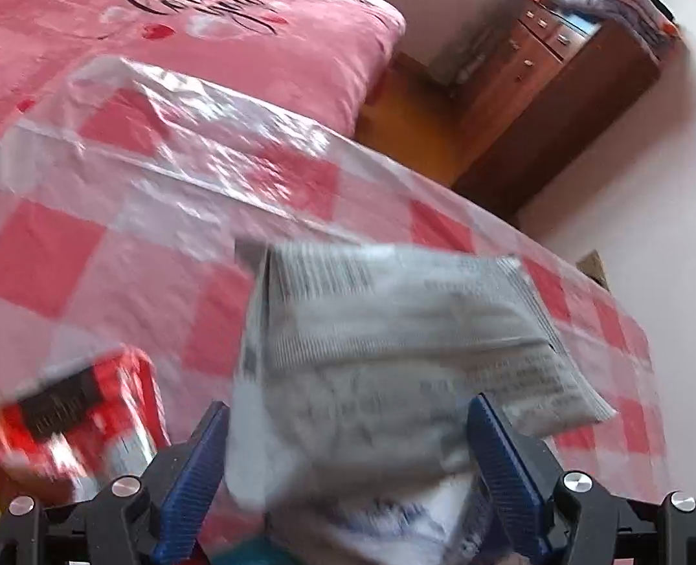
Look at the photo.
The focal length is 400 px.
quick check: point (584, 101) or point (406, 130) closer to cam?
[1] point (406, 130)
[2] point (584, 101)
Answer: [2]
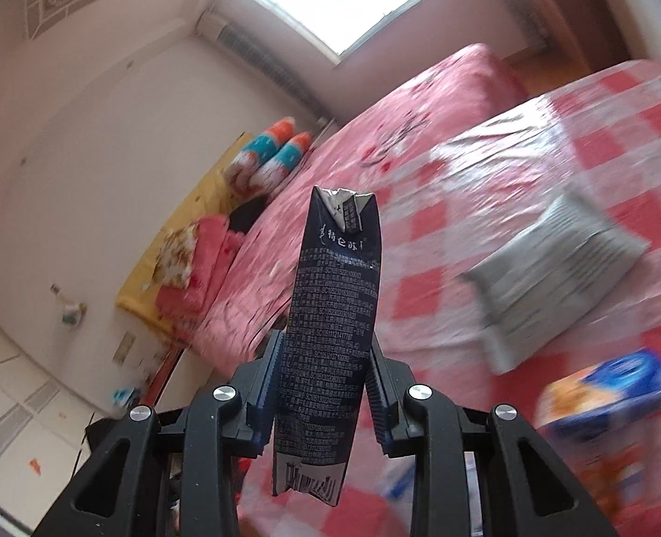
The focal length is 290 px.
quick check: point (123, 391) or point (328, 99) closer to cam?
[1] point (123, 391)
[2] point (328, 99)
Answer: [1]
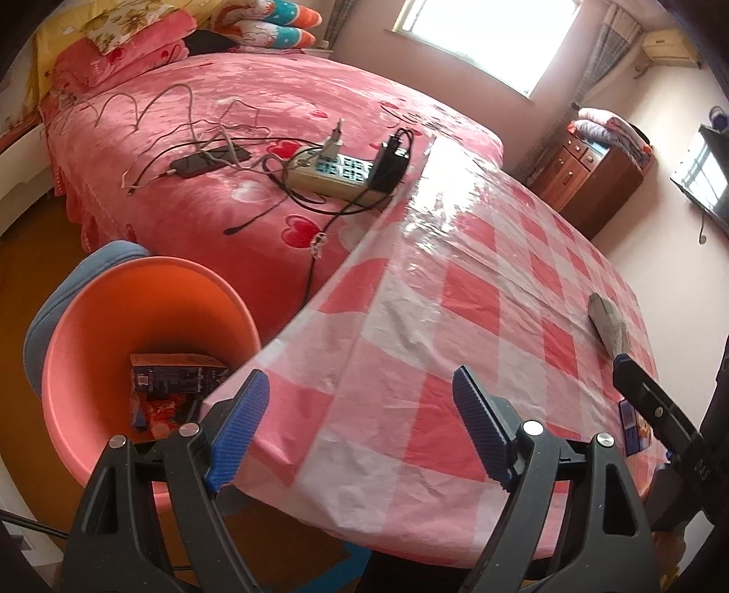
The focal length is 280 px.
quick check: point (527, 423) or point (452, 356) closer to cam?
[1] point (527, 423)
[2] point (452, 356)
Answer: [1]
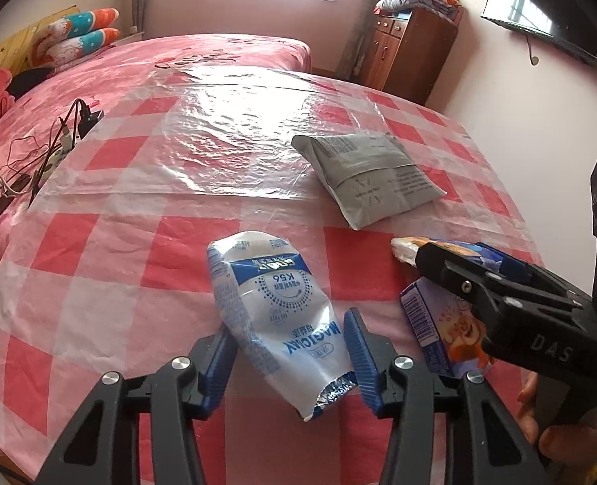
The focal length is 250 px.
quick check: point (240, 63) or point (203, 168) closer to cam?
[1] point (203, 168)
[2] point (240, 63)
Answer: [1]
